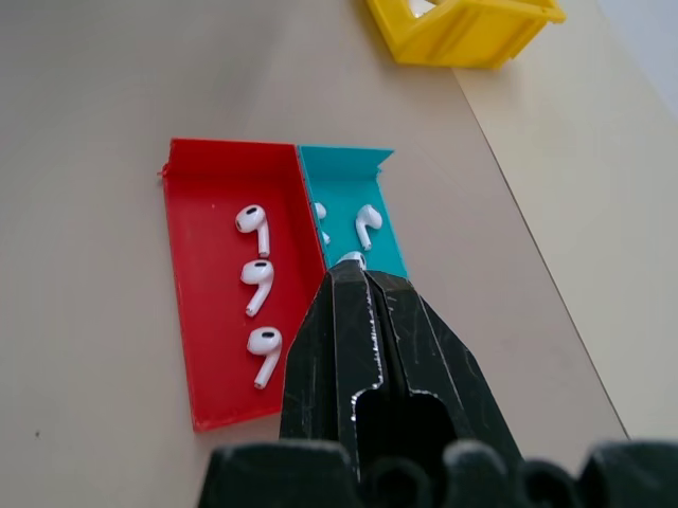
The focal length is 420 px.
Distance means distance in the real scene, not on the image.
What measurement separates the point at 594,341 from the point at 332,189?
23.6 centimetres

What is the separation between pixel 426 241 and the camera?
0.303 meters

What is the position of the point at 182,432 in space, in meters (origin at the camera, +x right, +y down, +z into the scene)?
(-0.072, 0.084, 0.195)

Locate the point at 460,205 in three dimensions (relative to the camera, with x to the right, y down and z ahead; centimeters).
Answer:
(9.9, -3.7, 33.4)

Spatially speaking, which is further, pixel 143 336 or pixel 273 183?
pixel 273 183

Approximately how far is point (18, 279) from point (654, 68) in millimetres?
759

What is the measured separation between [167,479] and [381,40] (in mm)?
381

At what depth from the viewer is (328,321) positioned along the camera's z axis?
2.79 inches

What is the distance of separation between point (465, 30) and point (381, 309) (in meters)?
0.368

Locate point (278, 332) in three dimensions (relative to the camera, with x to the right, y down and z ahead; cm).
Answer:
(-3.0, 4.2, 22.0)

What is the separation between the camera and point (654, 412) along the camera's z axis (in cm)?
31.5

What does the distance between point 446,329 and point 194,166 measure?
0.209 metres

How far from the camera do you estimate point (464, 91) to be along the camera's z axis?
40.4cm

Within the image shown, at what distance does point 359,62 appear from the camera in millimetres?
361

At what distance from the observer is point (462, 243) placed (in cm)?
31.7

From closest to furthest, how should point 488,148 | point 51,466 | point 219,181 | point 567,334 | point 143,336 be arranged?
point 51,466 < point 143,336 < point 219,181 < point 567,334 < point 488,148

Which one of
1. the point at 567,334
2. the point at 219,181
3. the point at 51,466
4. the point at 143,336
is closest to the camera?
the point at 51,466

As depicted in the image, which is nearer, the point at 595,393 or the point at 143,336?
the point at 143,336

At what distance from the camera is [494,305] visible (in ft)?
0.990

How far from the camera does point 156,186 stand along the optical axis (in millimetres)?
241

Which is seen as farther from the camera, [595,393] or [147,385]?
[595,393]

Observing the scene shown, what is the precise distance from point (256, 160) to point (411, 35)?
0.614 ft

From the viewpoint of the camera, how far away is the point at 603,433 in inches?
11.37
